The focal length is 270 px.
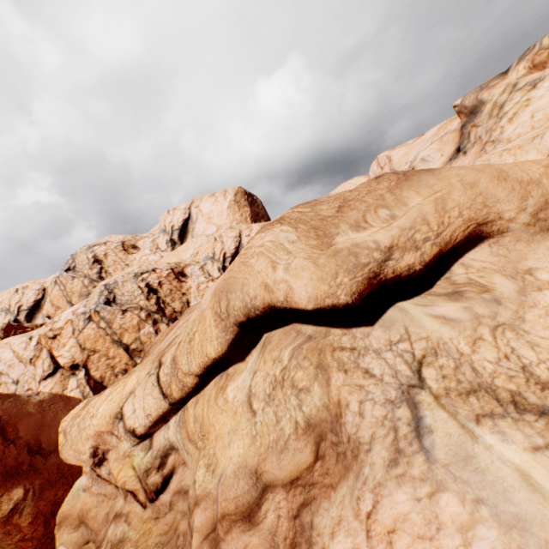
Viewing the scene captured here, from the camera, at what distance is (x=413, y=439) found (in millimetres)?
5195

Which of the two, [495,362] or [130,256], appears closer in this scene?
[495,362]

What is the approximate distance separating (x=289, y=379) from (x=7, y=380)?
6106 centimetres

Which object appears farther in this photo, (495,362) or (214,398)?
(214,398)

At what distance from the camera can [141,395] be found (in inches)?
405

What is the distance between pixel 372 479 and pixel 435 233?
5.53 m

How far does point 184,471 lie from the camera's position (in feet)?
31.2

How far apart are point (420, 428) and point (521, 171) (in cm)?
670

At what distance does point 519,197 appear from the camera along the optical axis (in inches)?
263

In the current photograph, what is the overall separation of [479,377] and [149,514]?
1188cm

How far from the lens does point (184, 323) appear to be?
40.4 ft

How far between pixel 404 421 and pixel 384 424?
0.42m

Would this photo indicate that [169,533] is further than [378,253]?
Yes

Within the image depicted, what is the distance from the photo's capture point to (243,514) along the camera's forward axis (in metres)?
6.99

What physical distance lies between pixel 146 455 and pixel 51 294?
9175 cm

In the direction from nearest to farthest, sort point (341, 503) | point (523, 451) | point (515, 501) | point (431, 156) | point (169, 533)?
1. point (515, 501)
2. point (523, 451)
3. point (341, 503)
4. point (169, 533)
5. point (431, 156)

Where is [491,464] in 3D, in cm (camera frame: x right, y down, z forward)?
(334, 293, 424)

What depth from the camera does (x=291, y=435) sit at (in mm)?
7207

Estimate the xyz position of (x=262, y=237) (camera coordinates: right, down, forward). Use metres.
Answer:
(-0.37, -1.20, 8.84)

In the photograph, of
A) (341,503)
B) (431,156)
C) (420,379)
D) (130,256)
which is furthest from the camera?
(130,256)

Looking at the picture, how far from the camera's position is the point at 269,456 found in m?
7.36

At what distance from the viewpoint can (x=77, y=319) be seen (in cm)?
3728

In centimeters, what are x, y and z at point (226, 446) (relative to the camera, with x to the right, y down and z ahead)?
(-138, 499, 796)
